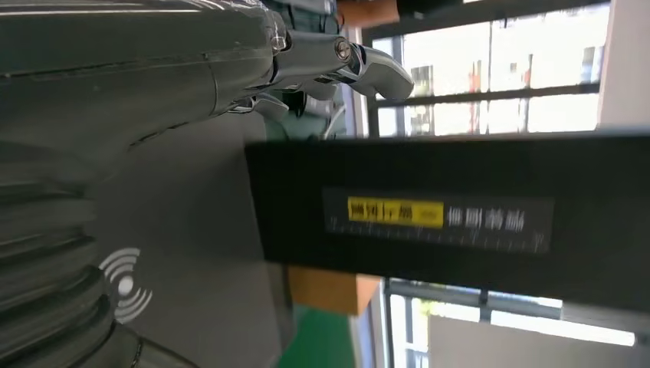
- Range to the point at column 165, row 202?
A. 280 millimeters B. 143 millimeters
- A.
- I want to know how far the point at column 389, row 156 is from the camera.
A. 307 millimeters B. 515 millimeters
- A.
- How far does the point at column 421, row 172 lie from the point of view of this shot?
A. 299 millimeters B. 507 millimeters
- A.
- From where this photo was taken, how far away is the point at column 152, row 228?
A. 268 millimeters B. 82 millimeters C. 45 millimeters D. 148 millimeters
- A.
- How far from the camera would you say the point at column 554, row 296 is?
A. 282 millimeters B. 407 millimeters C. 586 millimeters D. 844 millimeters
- A.
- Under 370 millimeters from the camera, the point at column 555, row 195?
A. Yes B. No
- A.
